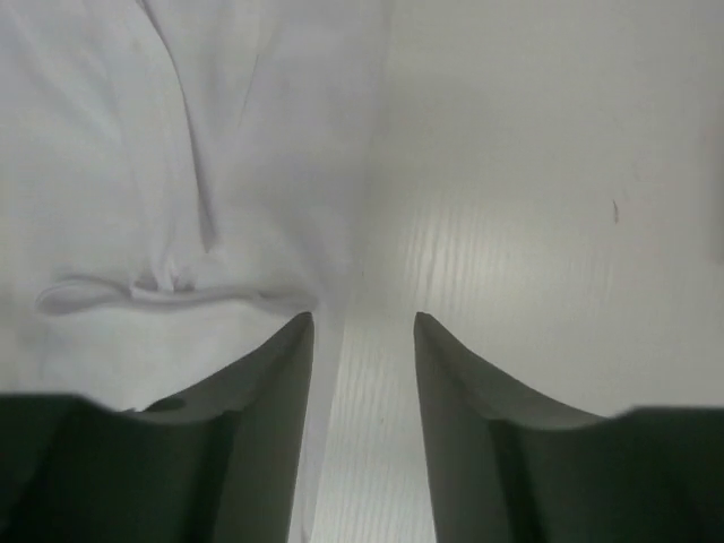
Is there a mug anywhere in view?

No, no mug in view.

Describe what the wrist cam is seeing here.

A white cloth with a few folds and creases lies on the left side of a pale, smooth surface. The right side of the surface is mostly bare, with a soft patch of glare and a small dark mark. Two dark gripper fingers reach in from the bottom of the frame.

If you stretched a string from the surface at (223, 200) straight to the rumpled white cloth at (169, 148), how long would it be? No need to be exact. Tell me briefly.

From the surface at (223, 200) to the rumpled white cloth at (169, 148) it is 0.04 metres.

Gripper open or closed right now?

It's open, with a gap between the two fingertips.

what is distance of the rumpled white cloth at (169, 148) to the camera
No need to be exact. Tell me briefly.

The rumpled white cloth at (169, 148) has a depth from the camera of 0.26 metres.

